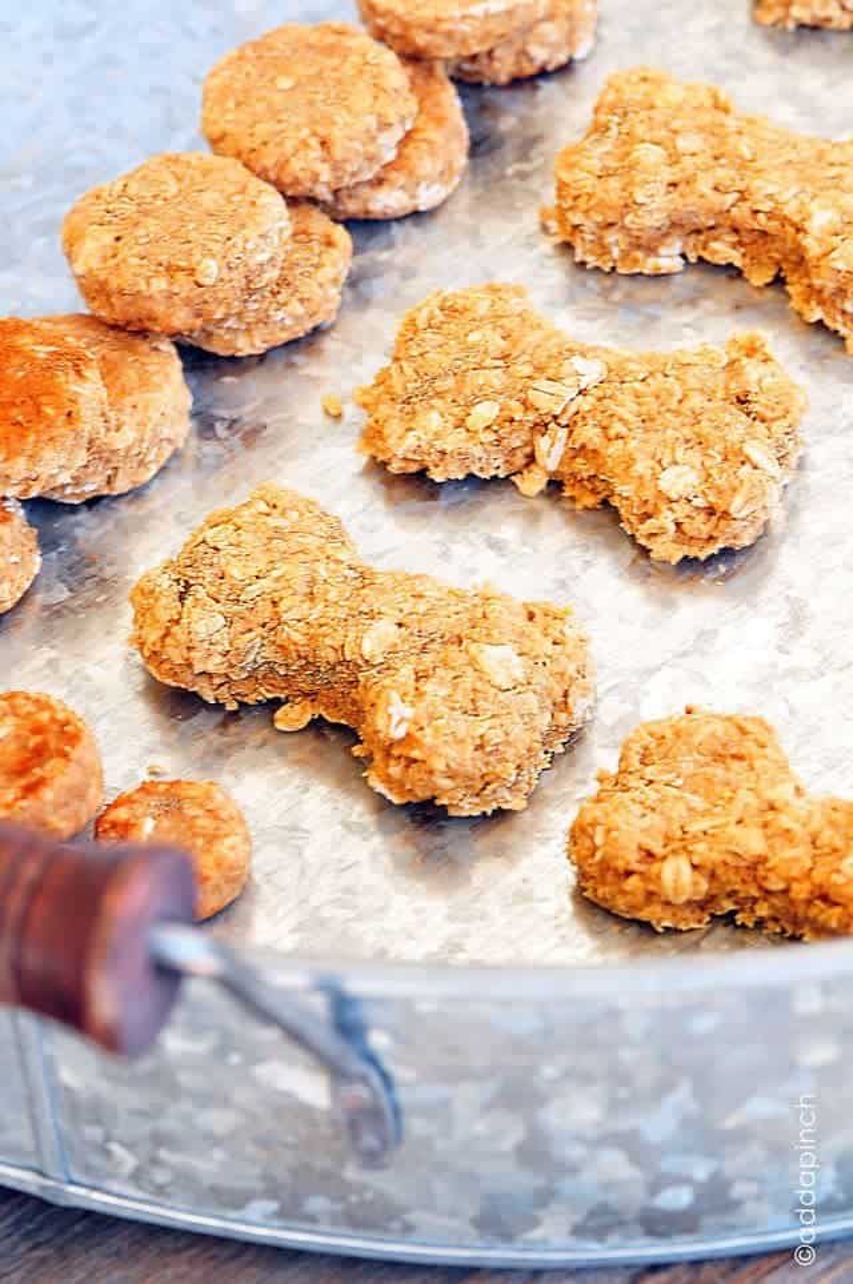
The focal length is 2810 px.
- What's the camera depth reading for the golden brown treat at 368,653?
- Roughly 46.9 cm
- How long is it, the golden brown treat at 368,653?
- Roughly 7.5 cm
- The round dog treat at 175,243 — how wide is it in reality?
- Roughly 4.1 cm
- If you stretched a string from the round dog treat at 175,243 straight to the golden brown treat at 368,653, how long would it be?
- Roughly 9.4 cm
